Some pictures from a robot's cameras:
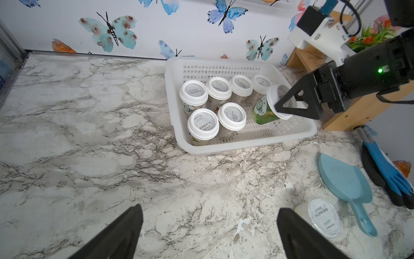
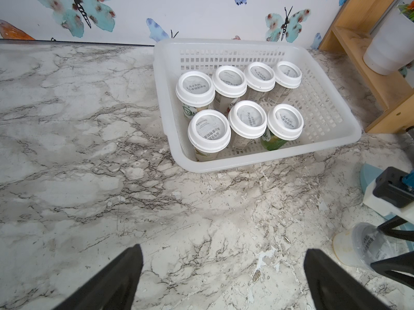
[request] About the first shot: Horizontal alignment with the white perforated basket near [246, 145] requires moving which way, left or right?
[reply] right
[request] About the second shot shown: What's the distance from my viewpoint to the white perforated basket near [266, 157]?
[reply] 25.2 cm
